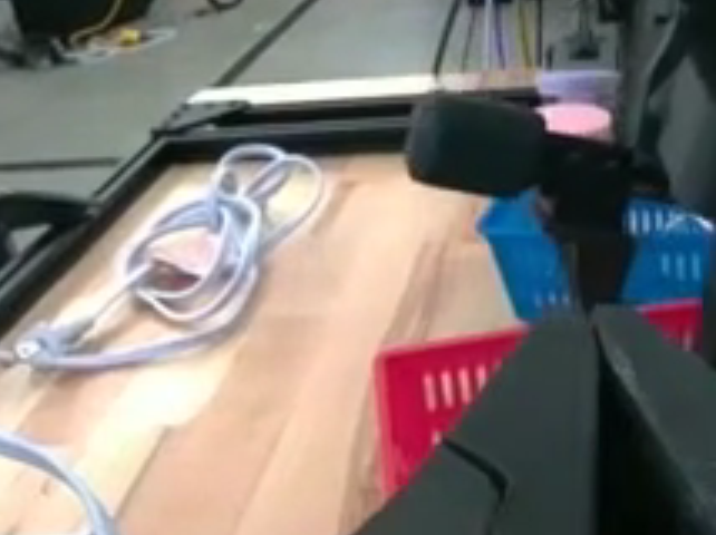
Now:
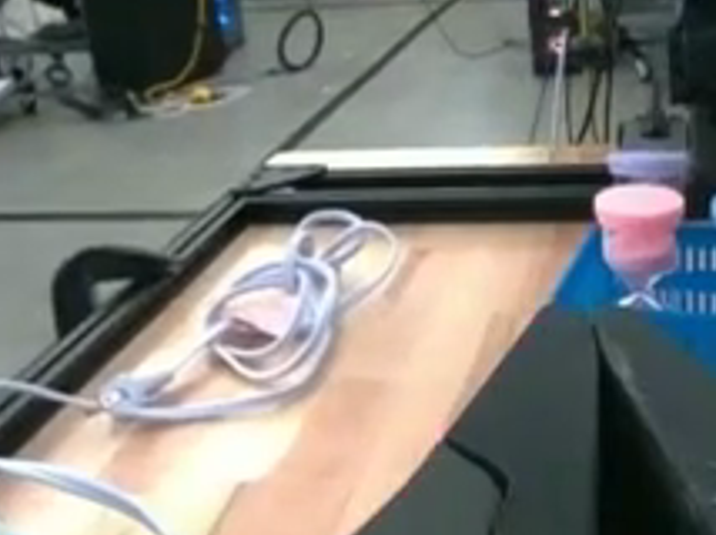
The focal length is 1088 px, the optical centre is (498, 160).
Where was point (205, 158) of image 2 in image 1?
[136, 103]
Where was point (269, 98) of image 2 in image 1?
[198, 39]
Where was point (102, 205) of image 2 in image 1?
[31, 155]
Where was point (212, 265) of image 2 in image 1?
[133, 207]
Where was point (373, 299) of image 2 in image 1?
[299, 234]
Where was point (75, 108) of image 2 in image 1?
out of view
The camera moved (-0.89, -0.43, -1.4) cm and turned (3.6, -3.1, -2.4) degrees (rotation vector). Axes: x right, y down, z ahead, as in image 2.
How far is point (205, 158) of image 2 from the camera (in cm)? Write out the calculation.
Same point in image 1: (136, 103)
Lens distortion: small
Corrected for the turn = (136, 103) rotated by (-3.6, 3.1, 2.4) degrees = (202, 158)
Shift in x = 202 − 205 = -3 px, too small to triangulate
Depth by eye ≈ 364.5 cm
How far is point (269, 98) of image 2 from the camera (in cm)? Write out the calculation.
Same point in image 1: (198, 39)
Lens distortion: small
Corrected for the turn = (198, 39) rotated by (-3.6, 3.1, 2.4) degrees = (266, 98)
Shift in x = 266 − 269 = -3 px, too small to triangulate
Depth by eye ≈ 425.3 cm
